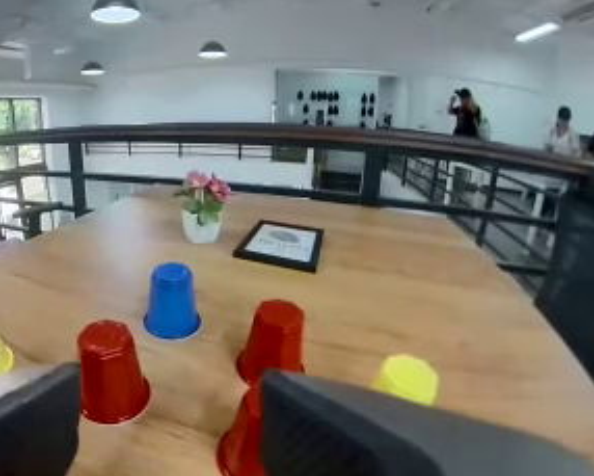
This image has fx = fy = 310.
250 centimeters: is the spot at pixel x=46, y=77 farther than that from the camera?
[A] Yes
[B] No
[A]
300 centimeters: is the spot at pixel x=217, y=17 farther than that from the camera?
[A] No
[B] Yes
[B]
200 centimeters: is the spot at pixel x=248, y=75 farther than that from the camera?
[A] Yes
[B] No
[A]
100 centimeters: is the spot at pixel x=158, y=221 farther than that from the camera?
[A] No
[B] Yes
[A]
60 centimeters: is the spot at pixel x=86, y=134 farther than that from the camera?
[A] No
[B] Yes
[B]
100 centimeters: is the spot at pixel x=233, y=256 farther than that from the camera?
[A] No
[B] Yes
[A]
